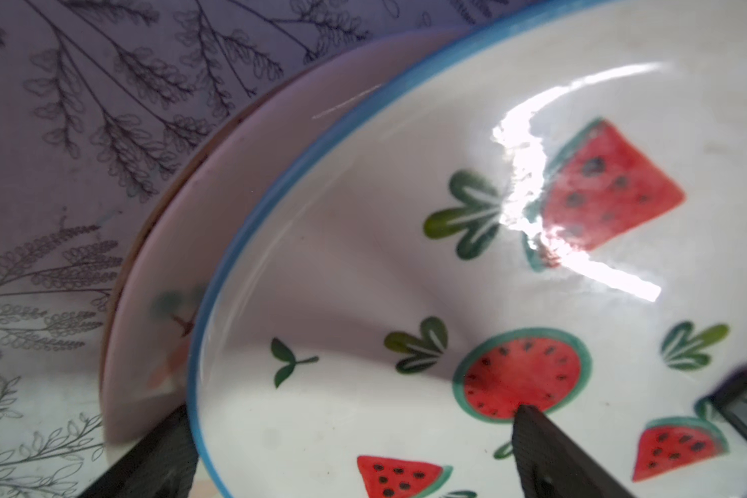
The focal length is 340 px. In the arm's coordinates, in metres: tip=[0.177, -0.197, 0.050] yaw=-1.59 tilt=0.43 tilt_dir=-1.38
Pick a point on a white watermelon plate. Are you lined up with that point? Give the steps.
White watermelon plate: at (569, 86)
Where the gripper would land: (345, 405)
Gap right in the picture ≈ 0.035 m
Gap up in the picture ≈ 0.083 m
Picture right, in the arm's axes = (cos(yaw), sin(yaw)) = (cos(-1.59), sin(-1.59)) = (-0.019, -1.000)
Picture up, in the arm's axes = (-sin(yaw), cos(yaw)) = (1.000, -0.019)
Move = gap right × picture right + gap up × picture up = 0.035 × (-0.019, -1.000) + 0.083 × (1.000, -0.019) = (0.082, -0.037) m
Target = tip + move = (0.177, -0.197) + (0.082, -0.037) = (0.259, -0.234) m
Distance to move = √(0.082² + (-0.037)²) = 0.090 m
Lined up (within 0.02 m)? 0.090 ≥ 0.02, so no
